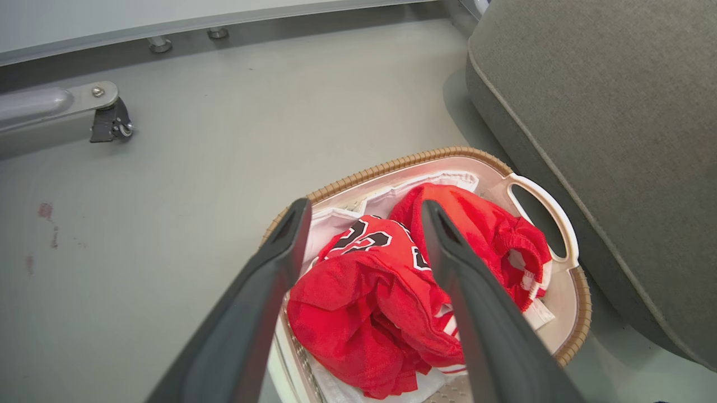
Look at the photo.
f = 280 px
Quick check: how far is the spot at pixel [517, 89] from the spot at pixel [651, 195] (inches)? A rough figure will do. 8 inches
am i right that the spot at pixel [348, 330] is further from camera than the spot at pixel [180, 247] no
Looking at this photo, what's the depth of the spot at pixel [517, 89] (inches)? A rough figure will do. 15 inches
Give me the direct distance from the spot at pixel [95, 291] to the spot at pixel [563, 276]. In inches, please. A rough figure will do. 22 inches
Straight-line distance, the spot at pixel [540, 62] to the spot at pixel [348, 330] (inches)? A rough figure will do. 15 inches
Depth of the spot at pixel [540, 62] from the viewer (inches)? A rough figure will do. 14 inches
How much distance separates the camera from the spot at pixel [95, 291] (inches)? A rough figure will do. 13 inches
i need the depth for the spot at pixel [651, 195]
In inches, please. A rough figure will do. 11 inches
